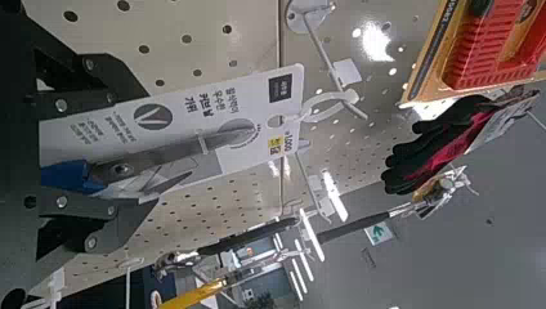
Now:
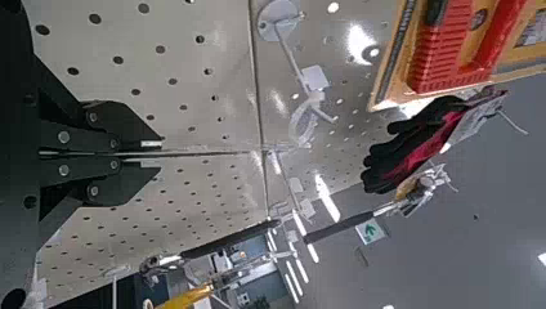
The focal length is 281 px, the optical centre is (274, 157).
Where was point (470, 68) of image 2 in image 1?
[512, 64]
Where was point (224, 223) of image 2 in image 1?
[238, 219]
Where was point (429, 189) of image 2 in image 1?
[448, 192]
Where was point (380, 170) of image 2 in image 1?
[403, 170]
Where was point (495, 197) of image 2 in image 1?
[511, 202]
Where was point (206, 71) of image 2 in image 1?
[230, 63]
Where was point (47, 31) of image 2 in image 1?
[75, 18]
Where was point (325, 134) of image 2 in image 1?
[345, 132]
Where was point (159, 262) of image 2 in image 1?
[176, 258]
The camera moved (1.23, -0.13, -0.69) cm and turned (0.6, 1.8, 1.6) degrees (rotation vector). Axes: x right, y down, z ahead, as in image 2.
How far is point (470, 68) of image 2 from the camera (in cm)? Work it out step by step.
In image 1: (512, 64)
Lens distortion: small
Corrected for the turn = (512, 64) rotated by (-0.6, -1.8, -1.6) degrees = (494, 63)
Shift in x = 494 - 470 = 24 px
Pixels from centre = 494 - 274 = 220 px
Depth = (focal length × move right - pixels from centre × move ahead) / shift = (281 × 1.23 - 220 × (-0.69)) / 24 = (345.63 - (-151.8)) / 24 = 497.43 / 24 = 20.7 cm
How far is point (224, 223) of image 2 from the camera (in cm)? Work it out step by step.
In image 1: (238, 219)
Lens distortion: small
Corrected for the turn = (238, 219) rotated by (-0.6, -1.8, -1.6) degrees = (231, 223)
Shift in x = 231 - 224 = 7 px, too small to triangulate
Depth ≈ 46.9 cm
